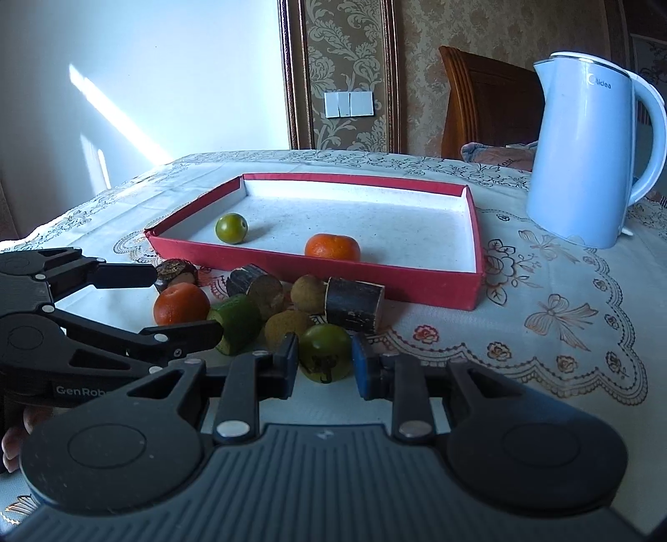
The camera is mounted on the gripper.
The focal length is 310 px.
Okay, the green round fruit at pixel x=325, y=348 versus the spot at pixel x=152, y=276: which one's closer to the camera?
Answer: Should be the green round fruit at pixel x=325, y=348.
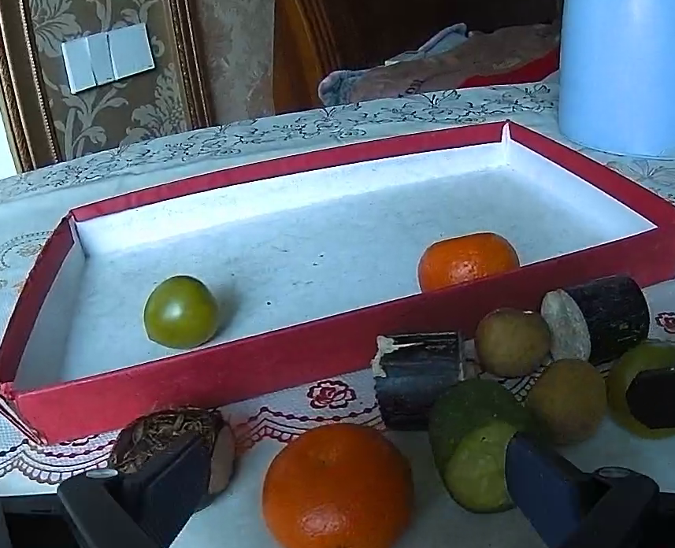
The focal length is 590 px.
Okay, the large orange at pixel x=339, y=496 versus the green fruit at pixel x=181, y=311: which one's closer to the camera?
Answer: Should be the large orange.
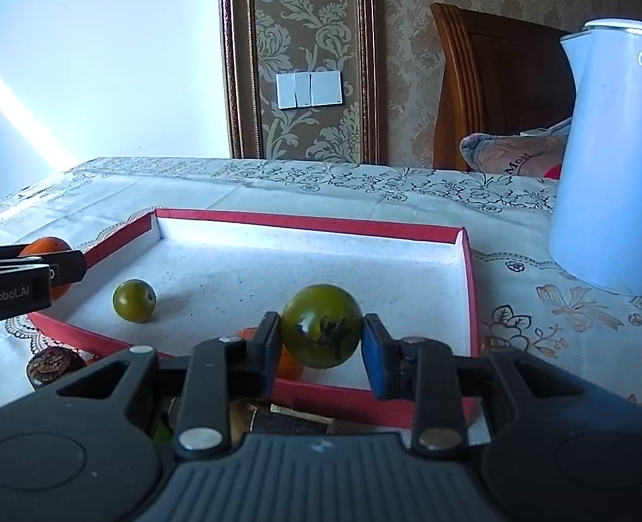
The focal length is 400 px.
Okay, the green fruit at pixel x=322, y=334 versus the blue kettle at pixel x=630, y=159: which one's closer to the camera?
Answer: Should be the green fruit.
